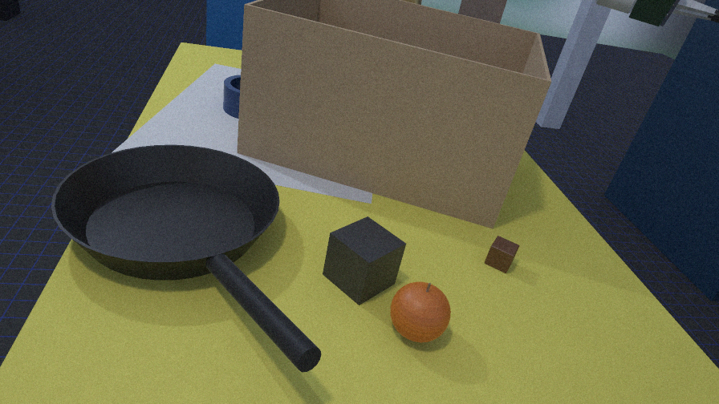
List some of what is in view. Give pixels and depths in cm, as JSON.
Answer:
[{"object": "pan", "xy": [179, 224], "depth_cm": 58.4}, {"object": "block", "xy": [501, 254], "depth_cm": 61.3}, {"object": "cube", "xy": [363, 259], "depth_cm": 50.2}]

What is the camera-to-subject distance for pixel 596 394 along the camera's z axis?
483mm

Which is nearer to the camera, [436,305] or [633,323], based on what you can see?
[436,305]

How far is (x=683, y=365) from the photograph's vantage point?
1.771 ft

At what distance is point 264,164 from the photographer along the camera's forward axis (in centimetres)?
74.3

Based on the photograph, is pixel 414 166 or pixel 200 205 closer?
pixel 200 205

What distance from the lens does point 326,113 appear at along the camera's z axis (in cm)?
68.6

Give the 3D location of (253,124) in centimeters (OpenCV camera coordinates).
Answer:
(-15.7, -11.4, 72.5)

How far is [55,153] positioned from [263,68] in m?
1.497

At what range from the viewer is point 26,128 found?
191.6cm

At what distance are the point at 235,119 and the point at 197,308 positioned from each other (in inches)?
17.64

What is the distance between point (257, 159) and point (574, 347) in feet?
1.638

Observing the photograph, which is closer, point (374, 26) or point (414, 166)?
point (414, 166)

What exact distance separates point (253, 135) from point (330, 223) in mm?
196

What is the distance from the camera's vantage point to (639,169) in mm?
2122

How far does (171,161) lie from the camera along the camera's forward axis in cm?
65.3

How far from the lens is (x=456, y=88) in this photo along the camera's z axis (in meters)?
0.622

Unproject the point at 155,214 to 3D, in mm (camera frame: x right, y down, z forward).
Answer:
(-245, 15, 591)
